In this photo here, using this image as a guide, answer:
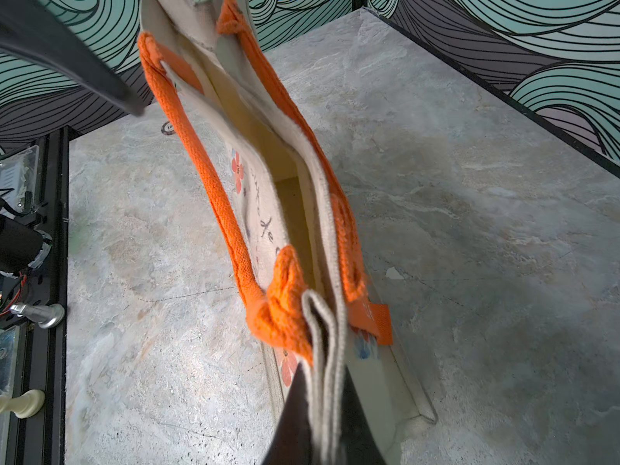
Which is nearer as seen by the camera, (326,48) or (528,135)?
(528,135)

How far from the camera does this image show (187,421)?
0.277m

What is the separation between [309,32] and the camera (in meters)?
0.626

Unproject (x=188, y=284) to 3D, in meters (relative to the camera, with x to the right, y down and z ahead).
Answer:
(-0.161, 0.065, 0.351)

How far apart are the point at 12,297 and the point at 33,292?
0.029 m

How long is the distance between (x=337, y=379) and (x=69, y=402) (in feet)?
1.299

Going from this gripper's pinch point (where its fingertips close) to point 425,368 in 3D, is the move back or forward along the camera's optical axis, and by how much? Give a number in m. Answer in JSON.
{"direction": "forward", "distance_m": 0.171}

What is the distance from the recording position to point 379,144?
0.421 meters

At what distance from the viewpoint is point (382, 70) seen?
1.686 ft

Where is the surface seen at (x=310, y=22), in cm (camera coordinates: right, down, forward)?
(0.2, -49.3, 65.3)

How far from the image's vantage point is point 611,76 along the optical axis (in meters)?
0.323

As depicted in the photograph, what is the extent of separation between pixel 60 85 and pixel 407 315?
0.753 metres

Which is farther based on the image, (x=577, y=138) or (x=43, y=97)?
(x=43, y=97)

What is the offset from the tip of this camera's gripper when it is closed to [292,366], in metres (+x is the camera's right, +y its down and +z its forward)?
(-0.009, -0.004, 0.001)

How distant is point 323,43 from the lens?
59.6 centimetres

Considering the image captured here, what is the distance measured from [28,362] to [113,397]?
0.134 meters

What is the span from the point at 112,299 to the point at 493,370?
463mm

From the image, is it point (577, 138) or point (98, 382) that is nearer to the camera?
point (98, 382)

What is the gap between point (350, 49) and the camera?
1.864 feet

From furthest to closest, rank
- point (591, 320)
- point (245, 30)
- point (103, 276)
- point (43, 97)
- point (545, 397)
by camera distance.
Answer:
point (43, 97) → point (103, 276) → point (591, 320) → point (545, 397) → point (245, 30)

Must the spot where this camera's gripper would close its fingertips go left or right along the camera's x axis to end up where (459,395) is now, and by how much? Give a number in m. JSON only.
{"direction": "right", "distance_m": 0.143}

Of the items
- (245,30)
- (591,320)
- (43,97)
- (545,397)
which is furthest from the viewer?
(43,97)

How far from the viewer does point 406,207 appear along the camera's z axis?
14.12 inches

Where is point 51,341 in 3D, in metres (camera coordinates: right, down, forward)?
(-0.329, 0.130, 0.340)

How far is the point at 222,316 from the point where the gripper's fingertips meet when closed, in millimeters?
257

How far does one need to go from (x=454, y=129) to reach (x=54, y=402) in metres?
0.632

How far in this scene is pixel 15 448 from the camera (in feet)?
0.943
